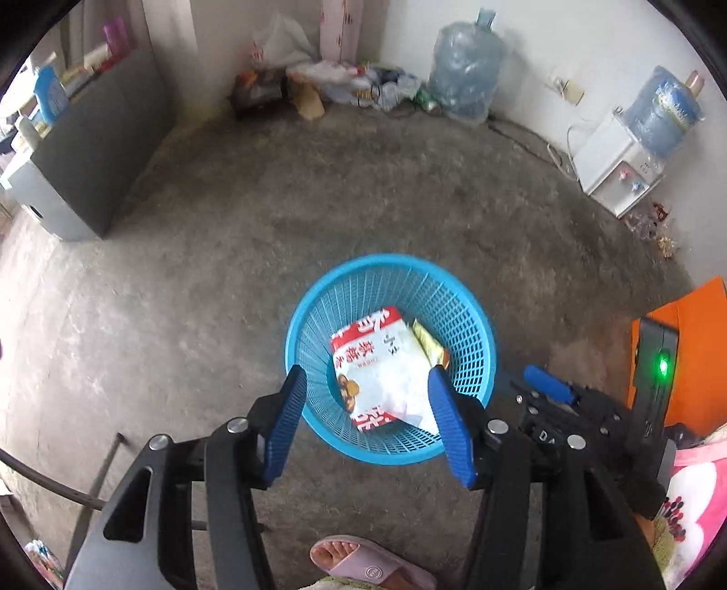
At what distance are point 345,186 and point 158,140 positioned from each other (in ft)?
2.40

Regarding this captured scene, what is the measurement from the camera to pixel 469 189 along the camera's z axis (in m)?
0.70

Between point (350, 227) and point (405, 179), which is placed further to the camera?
point (405, 179)

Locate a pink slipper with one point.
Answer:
(364, 563)

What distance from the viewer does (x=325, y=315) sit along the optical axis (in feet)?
1.24

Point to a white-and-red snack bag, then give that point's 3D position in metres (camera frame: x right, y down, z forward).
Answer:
[384,368], at (0.032, 0.089, 0.405)

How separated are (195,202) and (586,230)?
1251mm

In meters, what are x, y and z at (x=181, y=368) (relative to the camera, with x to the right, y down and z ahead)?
(-0.361, 0.121, 0.466)

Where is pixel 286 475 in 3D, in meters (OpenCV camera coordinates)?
(-0.137, 0.302, 0.426)

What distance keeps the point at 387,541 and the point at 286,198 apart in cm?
78.1

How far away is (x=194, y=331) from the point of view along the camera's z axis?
494 millimetres

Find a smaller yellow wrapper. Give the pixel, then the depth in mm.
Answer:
[430, 347], 397 mm

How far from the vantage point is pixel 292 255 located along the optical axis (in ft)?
1.88

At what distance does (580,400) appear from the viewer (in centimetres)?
17.6

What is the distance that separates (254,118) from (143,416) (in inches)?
36.46

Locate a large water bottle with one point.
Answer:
[466,68]

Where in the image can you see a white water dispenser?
[614, 168]

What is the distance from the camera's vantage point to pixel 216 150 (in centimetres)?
67.1

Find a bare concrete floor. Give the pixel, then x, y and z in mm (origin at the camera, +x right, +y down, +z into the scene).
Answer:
(227, 272), at (-287, -73, 544)

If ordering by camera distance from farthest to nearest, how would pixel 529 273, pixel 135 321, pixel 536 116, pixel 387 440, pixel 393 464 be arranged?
pixel 536 116 > pixel 529 273 > pixel 135 321 > pixel 387 440 > pixel 393 464

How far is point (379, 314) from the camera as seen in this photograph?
448mm

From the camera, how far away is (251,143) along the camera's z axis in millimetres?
689

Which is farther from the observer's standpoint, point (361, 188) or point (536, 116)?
point (536, 116)
